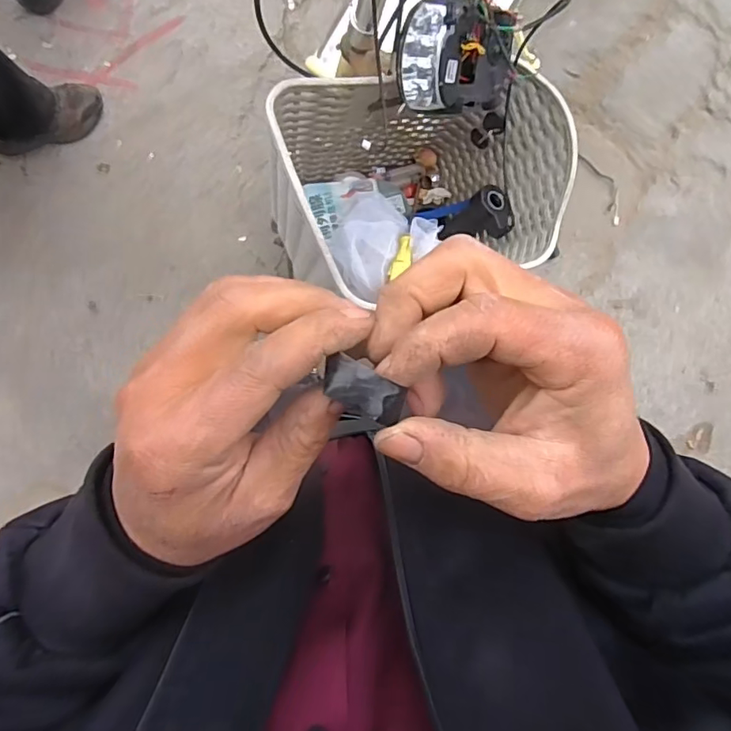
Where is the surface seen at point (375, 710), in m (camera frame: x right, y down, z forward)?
(0.004, 0.149, 0.227)

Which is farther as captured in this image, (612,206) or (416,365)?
(612,206)

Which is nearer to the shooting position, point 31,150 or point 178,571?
point 178,571

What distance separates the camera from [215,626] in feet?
0.790

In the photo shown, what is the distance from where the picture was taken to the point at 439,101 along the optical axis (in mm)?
546

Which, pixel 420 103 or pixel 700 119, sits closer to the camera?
pixel 420 103

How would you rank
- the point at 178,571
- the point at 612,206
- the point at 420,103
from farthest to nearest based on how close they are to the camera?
the point at 612,206 > the point at 420,103 > the point at 178,571

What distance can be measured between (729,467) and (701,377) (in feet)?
0.958

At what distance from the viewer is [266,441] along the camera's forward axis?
0.203 m

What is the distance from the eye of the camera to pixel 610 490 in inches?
8.12

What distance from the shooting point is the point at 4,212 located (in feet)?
4.049

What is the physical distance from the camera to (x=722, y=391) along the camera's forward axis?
147.9 cm

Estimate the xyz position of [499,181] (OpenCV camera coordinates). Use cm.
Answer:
(18.3, -25.1, 71.8)

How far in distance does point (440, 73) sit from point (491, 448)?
1.541 feet

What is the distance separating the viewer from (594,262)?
1.401 m

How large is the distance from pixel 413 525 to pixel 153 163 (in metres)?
1.242

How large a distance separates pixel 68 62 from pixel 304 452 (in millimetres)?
1395

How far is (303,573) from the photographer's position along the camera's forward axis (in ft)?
0.929

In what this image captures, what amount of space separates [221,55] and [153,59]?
161 mm

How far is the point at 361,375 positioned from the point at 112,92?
53.27 inches

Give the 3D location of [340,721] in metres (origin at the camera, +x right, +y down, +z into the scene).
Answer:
(-0.010, 0.148, 0.219)

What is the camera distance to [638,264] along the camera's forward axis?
1.416m

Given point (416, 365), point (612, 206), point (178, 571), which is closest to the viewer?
point (416, 365)
